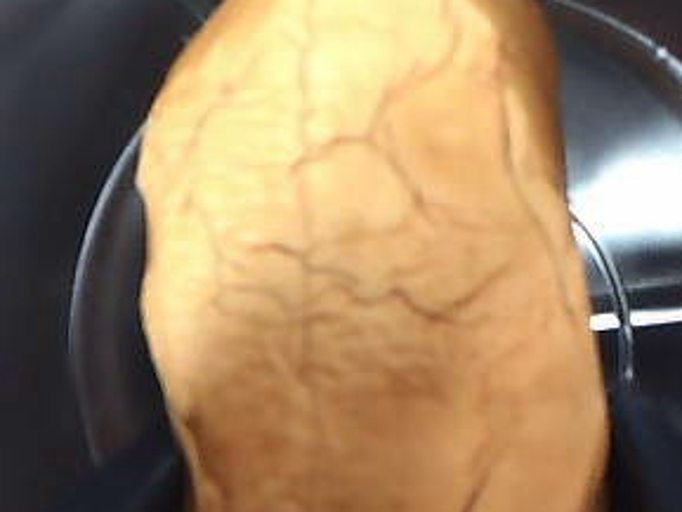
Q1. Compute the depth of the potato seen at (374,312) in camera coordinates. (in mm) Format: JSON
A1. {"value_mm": 105}

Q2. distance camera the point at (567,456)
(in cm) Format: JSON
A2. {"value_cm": 11}

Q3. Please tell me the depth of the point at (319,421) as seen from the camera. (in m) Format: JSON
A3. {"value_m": 0.11}

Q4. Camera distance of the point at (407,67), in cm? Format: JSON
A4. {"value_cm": 11}

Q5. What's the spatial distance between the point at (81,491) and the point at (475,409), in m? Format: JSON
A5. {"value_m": 0.04}

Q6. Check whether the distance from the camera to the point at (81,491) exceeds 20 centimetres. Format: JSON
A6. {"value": false}

